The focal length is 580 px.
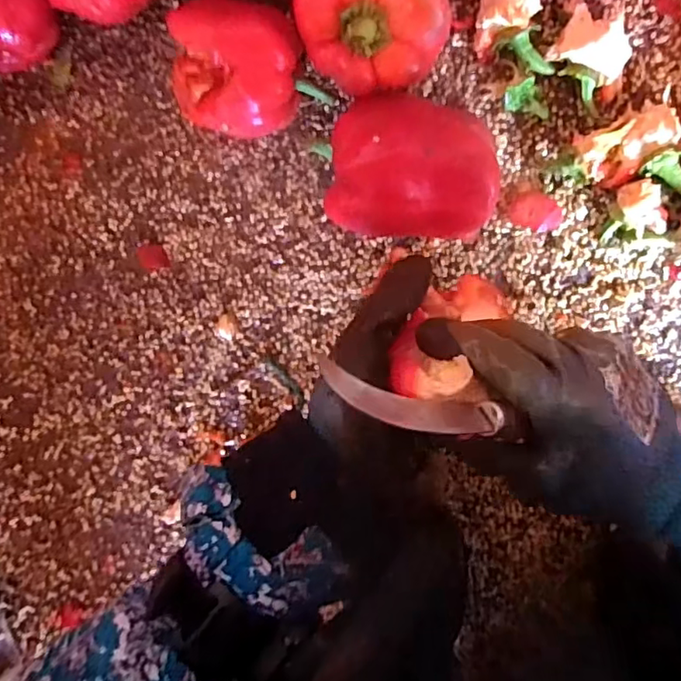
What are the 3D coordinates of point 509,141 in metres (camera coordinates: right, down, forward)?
(0.131, -0.155, 0.428)

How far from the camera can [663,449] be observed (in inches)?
10.65

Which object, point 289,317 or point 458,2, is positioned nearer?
point 458,2

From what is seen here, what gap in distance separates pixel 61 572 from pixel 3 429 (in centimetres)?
14.1

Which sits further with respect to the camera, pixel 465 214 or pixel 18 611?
pixel 18 611

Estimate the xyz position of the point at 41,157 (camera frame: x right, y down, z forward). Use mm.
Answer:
(-243, -152, 472)

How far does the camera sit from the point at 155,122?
1.479 ft

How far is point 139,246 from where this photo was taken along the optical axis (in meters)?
0.475

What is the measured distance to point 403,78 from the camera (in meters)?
0.365

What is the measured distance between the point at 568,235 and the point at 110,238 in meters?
0.367

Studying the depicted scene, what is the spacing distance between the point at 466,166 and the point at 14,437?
451 millimetres

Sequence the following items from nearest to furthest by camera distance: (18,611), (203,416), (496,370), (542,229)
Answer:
(496,370)
(542,229)
(203,416)
(18,611)

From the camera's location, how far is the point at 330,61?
34.8cm

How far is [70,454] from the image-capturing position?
53.7cm

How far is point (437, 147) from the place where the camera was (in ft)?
1.121

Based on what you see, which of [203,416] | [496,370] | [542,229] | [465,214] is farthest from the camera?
[203,416]

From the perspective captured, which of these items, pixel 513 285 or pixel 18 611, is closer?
pixel 513 285

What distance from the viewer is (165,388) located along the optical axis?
1.671ft

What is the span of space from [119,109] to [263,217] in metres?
0.144

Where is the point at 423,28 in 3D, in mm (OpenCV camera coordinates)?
(53, -201, 348)

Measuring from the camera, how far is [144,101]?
449 mm

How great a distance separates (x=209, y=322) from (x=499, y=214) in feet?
0.822

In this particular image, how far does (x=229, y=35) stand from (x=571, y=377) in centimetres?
28.6
